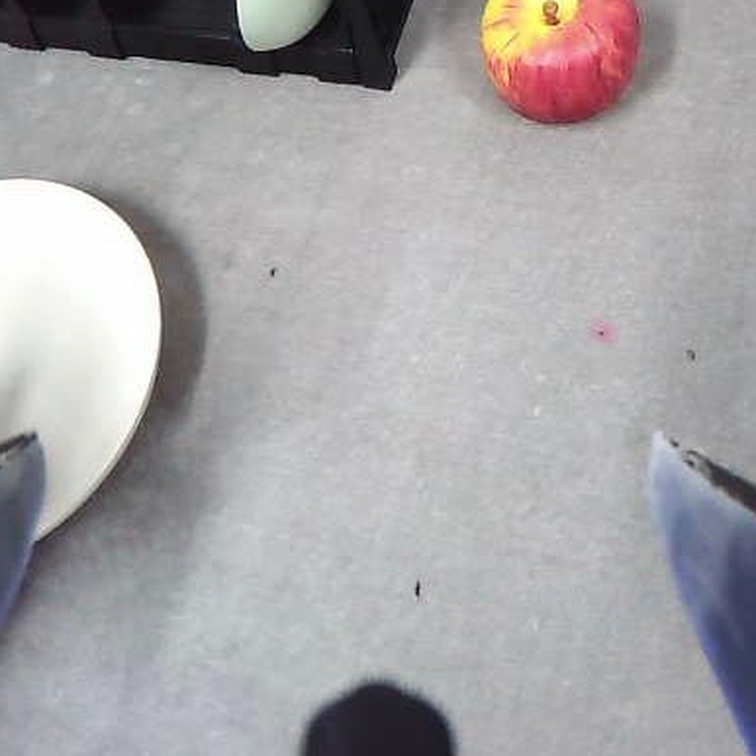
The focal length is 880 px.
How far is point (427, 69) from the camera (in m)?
0.465
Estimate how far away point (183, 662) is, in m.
0.359
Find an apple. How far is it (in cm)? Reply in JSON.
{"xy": [559, 14], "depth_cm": 38.7}
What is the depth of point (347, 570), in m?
0.361
